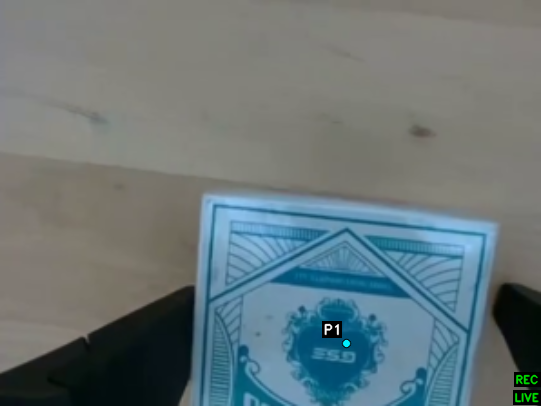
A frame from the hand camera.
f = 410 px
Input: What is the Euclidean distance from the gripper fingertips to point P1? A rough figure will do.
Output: 2cm
